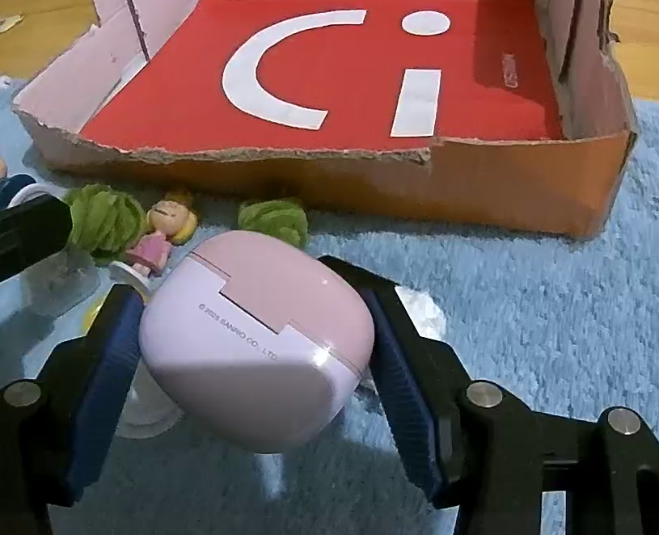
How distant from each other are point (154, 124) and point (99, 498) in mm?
194

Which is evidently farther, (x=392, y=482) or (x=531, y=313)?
(x=531, y=313)

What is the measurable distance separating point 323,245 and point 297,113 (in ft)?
0.278

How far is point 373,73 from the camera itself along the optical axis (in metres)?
0.267

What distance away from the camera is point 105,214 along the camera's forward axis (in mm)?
180

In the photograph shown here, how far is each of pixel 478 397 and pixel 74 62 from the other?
0.270 metres

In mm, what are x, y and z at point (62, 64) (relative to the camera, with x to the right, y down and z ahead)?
(-147, -110, 231)

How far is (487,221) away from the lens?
0.635 ft

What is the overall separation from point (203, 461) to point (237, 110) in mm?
180

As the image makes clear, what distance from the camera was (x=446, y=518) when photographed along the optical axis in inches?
5.45

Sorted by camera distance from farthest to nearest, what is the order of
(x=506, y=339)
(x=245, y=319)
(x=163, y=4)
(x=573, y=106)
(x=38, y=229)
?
1. (x=163, y=4)
2. (x=573, y=106)
3. (x=506, y=339)
4. (x=38, y=229)
5. (x=245, y=319)

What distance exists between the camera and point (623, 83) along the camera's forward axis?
16.0 centimetres

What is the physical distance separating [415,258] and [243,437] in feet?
0.360

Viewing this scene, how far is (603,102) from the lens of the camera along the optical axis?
0.589ft

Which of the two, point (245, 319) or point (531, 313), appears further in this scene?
point (531, 313)

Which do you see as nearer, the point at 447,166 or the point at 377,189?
the point at 447,166

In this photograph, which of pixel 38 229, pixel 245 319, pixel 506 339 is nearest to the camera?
pixel 245 319

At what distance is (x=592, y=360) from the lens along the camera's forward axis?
162 millimetres

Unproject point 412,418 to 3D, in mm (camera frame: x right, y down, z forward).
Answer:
(15, 27, 87)

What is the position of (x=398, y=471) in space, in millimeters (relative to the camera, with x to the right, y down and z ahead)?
(23, 65, 149)

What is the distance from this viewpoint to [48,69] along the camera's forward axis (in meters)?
0.222

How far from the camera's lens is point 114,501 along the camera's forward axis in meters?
0.146

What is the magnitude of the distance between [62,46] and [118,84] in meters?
0.135
